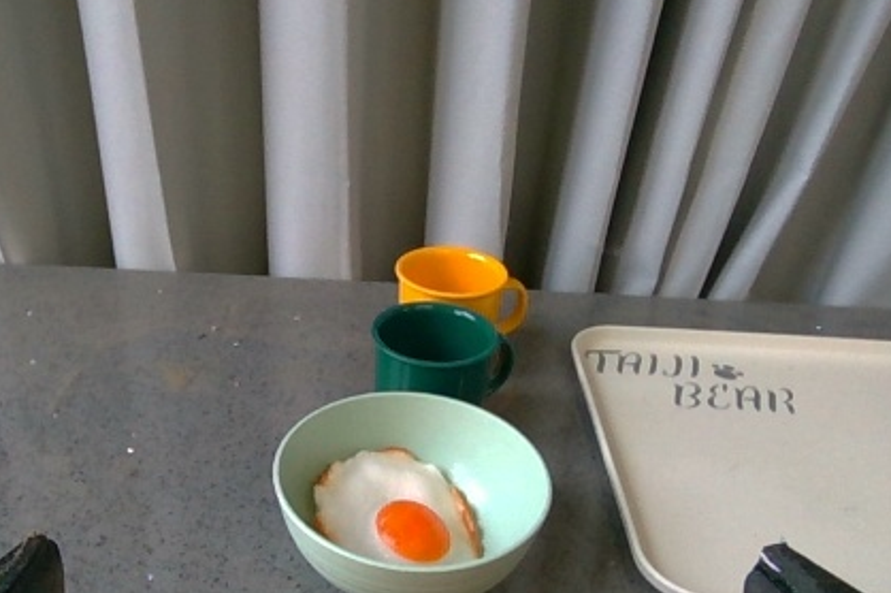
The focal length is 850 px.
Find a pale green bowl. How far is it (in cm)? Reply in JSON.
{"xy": [480, 451], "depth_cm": 44.2}
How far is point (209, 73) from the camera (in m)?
0.64
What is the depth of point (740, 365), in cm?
59.1
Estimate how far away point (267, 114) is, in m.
0.64
